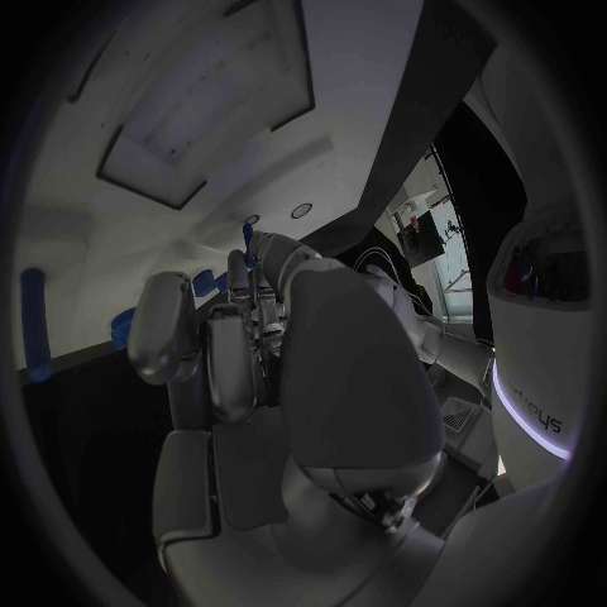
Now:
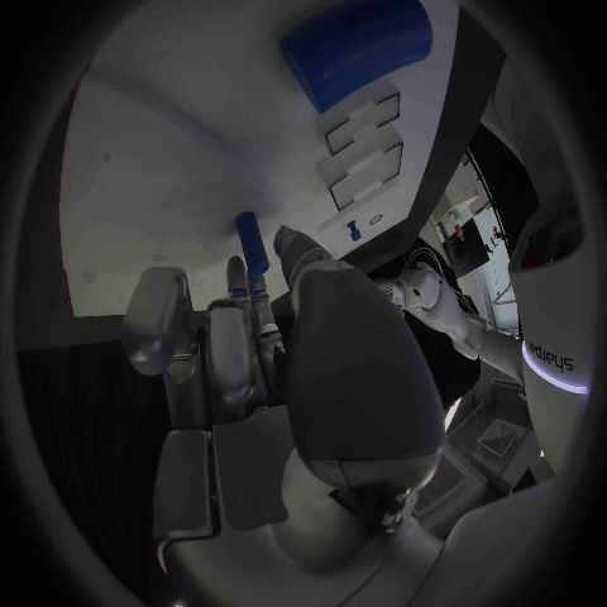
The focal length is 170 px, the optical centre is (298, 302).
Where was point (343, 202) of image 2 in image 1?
[182, 196]
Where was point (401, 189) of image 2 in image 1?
[343, 163]
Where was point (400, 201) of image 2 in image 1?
[343, 185]
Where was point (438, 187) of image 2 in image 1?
[401, 171]
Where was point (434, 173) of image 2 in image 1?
[399, 146]
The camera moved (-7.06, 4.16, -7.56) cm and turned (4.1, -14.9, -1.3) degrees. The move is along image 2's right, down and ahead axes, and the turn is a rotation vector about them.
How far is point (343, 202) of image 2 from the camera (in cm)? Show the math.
In image 1: (182, 196)
Lens distortion: too large to triangulate
Depth ~ 14.2 cm
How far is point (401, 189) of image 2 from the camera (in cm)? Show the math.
In image 1: (343, 163)
Lens distortion: too large to triangulate
Depth ~ 18.7 cm
